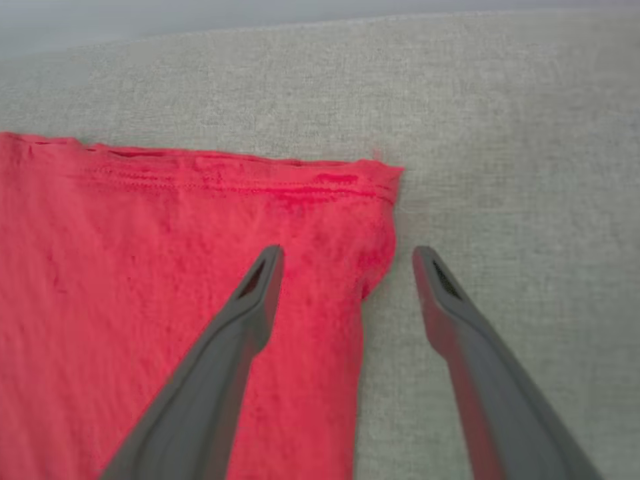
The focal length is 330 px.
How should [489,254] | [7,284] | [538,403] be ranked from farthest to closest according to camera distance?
[7,284]
[489,254]
[538,403]

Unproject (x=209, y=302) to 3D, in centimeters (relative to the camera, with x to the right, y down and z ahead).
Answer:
(-5.6, 3.1, 16.9)

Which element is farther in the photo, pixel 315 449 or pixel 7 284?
pixel 7 284

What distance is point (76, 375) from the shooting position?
0.180 metres

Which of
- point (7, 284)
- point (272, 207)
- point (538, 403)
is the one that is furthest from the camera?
point (7, 284)

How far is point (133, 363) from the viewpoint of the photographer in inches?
6.84

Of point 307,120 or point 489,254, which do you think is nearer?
point 489,254

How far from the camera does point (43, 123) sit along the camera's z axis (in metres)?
0.234

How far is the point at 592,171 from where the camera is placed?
14.6 centimetres

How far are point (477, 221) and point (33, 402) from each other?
0.839 ft

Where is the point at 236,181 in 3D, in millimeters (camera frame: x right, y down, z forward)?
(-45, -32, 181)

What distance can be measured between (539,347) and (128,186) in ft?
0.756

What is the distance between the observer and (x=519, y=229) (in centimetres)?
14.8

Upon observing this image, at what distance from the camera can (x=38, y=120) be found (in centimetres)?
23.6

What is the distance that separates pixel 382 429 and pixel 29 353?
0.651 ft

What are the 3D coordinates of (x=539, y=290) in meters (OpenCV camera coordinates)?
(0.100, 0.023, 0.141)

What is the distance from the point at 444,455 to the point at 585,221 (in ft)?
0.411

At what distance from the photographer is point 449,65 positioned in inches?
6.91

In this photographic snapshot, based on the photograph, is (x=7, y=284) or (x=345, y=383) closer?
(x=345, y=383)

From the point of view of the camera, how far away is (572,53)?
16.3 centimetres

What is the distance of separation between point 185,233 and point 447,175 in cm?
14.1

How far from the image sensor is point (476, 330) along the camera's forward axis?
0.243 feet

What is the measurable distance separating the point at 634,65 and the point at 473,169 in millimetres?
108
